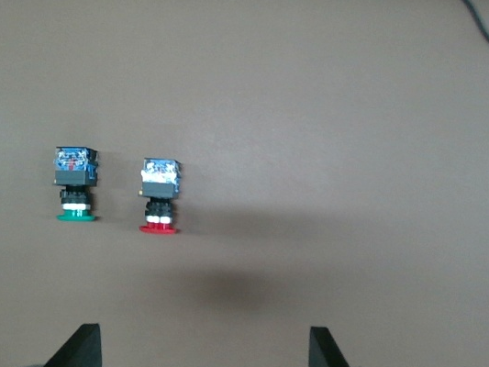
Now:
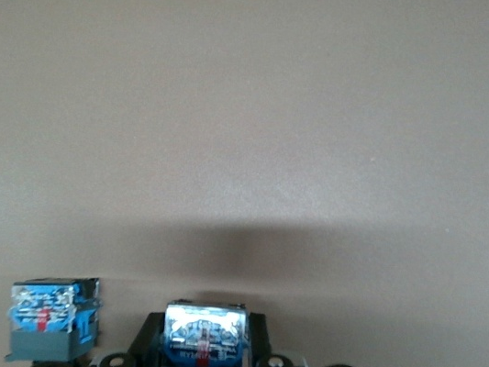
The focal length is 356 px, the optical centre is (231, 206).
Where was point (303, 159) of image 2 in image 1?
[204, 91]
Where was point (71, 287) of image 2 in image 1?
[85, 150]
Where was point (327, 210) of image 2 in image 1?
[215, 118]
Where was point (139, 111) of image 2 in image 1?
[119, 62]
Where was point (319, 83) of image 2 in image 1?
[214, 51]
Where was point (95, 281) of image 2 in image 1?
[96, 152]
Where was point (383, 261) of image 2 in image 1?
[241, 144]
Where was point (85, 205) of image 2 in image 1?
[90, 112]
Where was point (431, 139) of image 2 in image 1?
[268, 83]
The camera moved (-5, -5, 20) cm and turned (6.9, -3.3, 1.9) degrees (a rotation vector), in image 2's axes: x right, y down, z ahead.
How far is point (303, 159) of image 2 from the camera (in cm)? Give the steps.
Match in image 1: (204, 91)
Lens distortion: small
Corrected for the turn = (204, 91) rotated by (-6.9, 3.3, -1.9) degrees = (222, 138)
Disparity in x = 222 - 303 = -81 px
Pixels from centre = 222 - 231 = -9 px
Depth = (focal length * move right - pixels from centre * move ahead) / disparity = (356 * (-5) - (-9) * 20) / (-81) = (-1780 - (-180)) / (-81) = -1600 / (-81) = 19.8 cm
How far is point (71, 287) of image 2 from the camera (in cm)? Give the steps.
Match in image 1: (85, 150)
Lens distortion: small
Corrected for the turn = (85, 150) rotated by (-6.9, 3.3, -1.9) degrees = (109, 198)
Disparity in y = 198 - 287 = -89 px
Pixels from centre = 198 - 206 = -8 px
Depth = (focal length * move down - pixels from centre * move ahead) / disparity = (356 * (-5) - (-8) * 20) / (-89) = (-1780 - (-160)) / (-89) = -1620 / (-89) = 18.2 cm
